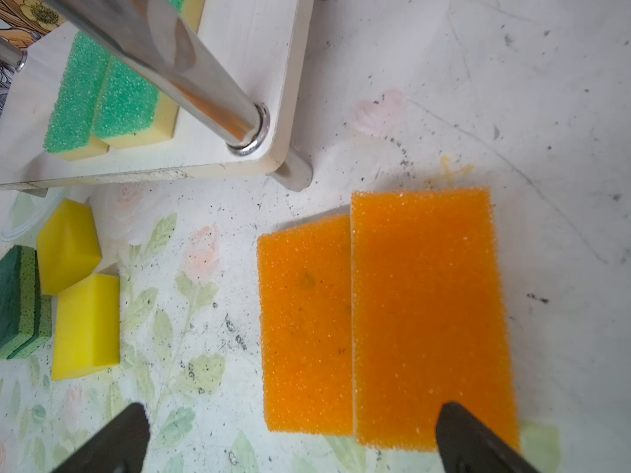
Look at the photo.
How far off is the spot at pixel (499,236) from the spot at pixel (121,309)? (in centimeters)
32.9
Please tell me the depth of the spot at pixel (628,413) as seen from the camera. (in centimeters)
13.0
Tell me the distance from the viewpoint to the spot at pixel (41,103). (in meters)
0.336
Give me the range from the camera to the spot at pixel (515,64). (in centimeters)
18.2
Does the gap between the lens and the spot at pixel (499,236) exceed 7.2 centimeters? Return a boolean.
true
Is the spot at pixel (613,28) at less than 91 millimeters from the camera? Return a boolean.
false
